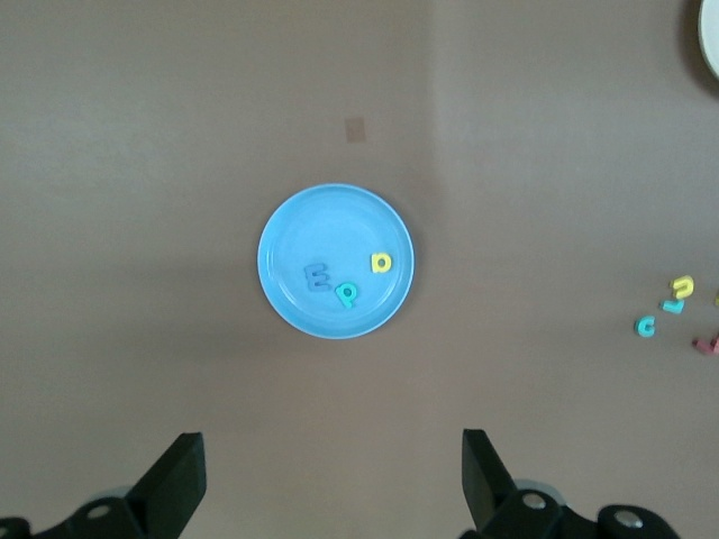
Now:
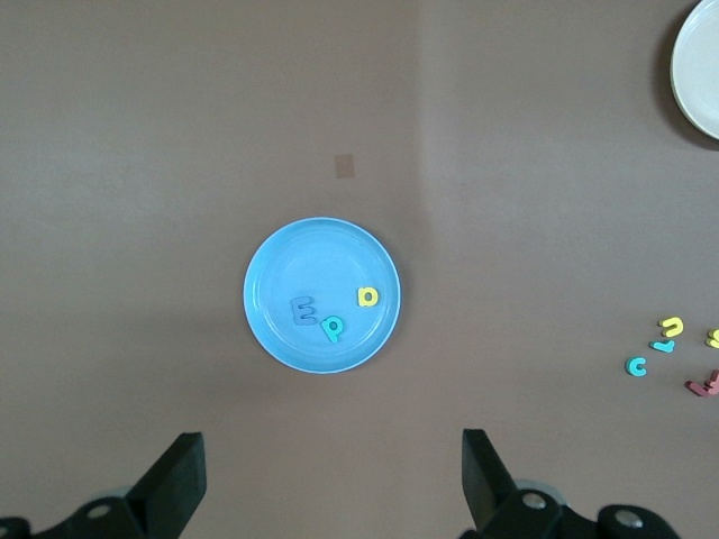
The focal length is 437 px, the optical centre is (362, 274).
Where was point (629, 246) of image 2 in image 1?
[644, 208]
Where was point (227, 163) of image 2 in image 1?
[235, 128]
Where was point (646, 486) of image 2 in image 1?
[648, 439]
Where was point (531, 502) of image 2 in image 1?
on the gripper
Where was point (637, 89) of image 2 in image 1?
[661, 41]
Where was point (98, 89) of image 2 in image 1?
[96, 51]
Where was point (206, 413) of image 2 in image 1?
[225, 378]
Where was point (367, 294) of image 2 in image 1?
[381, 260]
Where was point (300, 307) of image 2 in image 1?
[314, 274]
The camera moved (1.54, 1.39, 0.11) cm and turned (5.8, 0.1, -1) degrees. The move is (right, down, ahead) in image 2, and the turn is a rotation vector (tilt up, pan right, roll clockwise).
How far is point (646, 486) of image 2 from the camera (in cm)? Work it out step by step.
Same point in image 1: (648, 439)
Lens distortion: small
Corrected for the turn = (648, 439) rotated by (-5.8, -0.1, 1) degrees = (657, 497)
Shift in x = 657 − 646 = 11 px
Pixels from centre = 657 − 362 = 295 px
Depth = (focal length × move right − pixels from centre × move ahead) ÷ shift = (437 × 1.54 − 295 × 0.11) ÷ 11 = (672.98 − 32.45) ÷ 11 = 640.53 ÷ 11 = 58.2 cm
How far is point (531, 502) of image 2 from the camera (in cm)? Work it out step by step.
Same point in image 1: it moves with the camera, so can't triangulate
Depth by eye ≈ 10.3 cm
